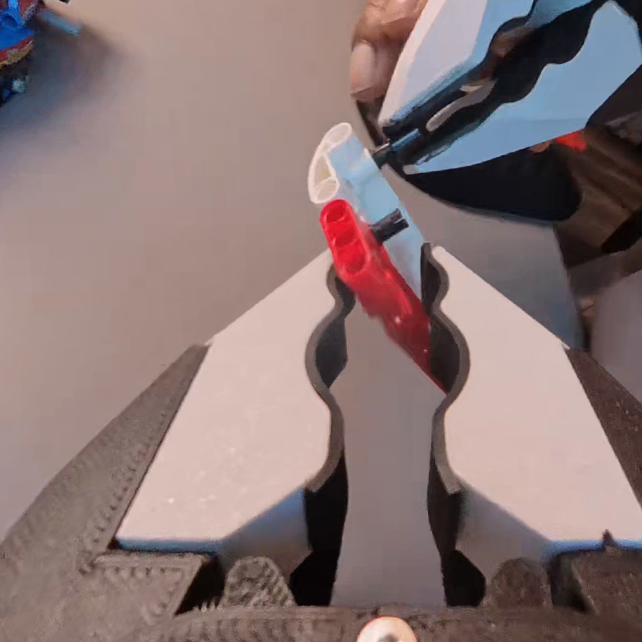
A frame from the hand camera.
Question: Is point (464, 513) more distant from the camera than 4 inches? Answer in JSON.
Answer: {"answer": false}

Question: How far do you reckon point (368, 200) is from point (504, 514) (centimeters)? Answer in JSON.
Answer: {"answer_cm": 8.1}

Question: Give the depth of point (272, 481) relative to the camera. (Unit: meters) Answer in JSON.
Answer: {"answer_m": 0.073}

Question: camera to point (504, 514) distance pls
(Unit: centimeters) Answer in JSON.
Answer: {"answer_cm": 6.5}

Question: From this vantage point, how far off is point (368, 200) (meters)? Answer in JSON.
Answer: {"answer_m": 0.124}

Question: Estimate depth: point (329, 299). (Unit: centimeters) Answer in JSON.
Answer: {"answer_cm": 10.9}

